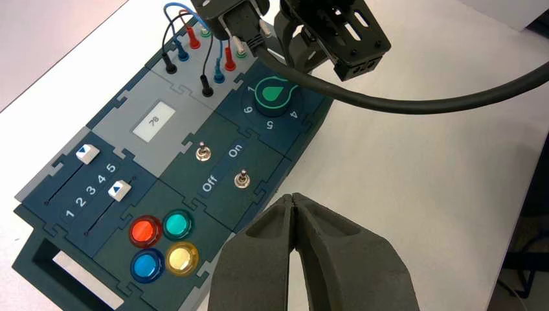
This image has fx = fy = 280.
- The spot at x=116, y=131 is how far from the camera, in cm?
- 31.4 centimeters
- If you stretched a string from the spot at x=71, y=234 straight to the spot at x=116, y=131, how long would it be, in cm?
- 11.5 centimeters
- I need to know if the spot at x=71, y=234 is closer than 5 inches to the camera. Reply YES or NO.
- NO
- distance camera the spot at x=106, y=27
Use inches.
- 17.8 inches
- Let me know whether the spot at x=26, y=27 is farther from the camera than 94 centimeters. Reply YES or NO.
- NO
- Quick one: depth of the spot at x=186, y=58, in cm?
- 34.6 centimeters
